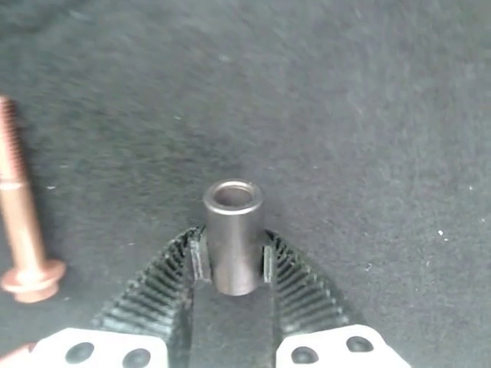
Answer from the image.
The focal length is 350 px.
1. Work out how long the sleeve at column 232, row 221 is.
It's about 4.0cm long.
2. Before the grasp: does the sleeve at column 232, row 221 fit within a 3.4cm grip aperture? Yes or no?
yes
